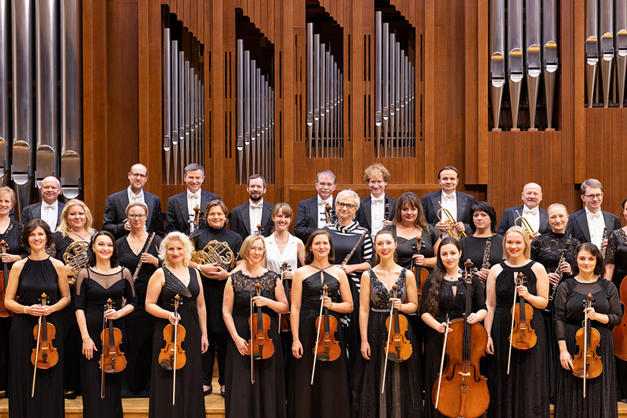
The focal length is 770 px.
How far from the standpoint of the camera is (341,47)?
18.8 ft

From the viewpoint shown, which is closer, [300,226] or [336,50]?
[300,226]

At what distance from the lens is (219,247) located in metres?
4.34

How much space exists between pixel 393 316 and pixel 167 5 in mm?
3076

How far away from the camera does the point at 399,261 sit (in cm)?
411

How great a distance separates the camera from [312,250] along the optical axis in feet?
13.0

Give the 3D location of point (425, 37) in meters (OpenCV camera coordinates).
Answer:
(0.80, -1.22, 5.59)

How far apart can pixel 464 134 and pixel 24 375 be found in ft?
11.3

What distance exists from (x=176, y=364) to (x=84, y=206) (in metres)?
1.11

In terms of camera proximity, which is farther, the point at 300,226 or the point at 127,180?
the point at 127,180

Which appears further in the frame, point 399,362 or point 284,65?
point 284,65

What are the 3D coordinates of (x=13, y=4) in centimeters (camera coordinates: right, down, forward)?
(-215, -146, 557)

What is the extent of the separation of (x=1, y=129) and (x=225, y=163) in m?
1.61

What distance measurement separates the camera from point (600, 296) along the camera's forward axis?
12.8 feet

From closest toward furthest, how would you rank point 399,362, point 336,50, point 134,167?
1. point 399,362
2. point 134,167
3. point 336,50

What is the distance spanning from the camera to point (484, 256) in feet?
13.4

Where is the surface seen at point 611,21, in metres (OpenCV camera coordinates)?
(2.10, -1.31, 5.54)

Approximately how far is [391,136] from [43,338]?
282 centimetres

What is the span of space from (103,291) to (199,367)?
0.63 meters

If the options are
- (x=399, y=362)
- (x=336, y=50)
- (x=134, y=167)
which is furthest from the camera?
(x=336, y=50)

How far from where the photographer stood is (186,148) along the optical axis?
5.56m

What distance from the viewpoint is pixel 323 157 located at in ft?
18.4

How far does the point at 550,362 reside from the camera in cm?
421
